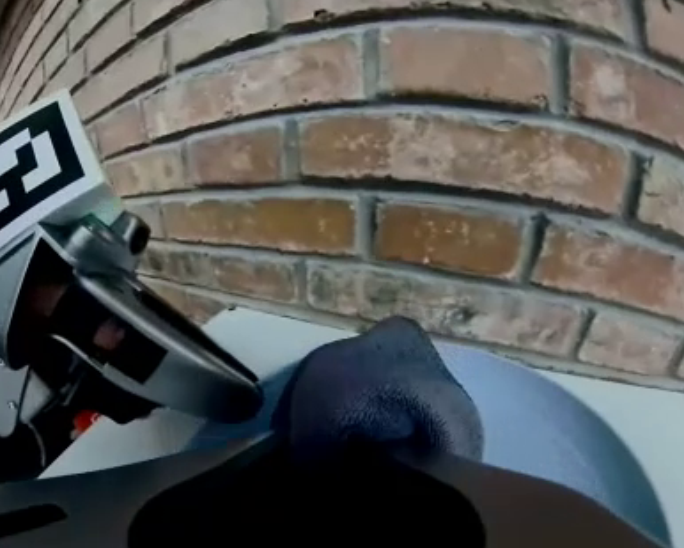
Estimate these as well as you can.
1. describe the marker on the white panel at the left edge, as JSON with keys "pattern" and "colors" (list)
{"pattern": "blocky square fiducial-style marker", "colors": ["black", "white"]}
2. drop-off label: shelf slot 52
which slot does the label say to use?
shelf slot 52
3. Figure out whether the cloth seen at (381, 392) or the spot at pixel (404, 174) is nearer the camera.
The cloth seen at (381, 392).
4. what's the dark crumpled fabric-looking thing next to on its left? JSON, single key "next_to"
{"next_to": "silver and black gripper-like device"}
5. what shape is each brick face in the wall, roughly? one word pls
Rectangular
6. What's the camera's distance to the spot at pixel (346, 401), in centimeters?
8.1 cm.
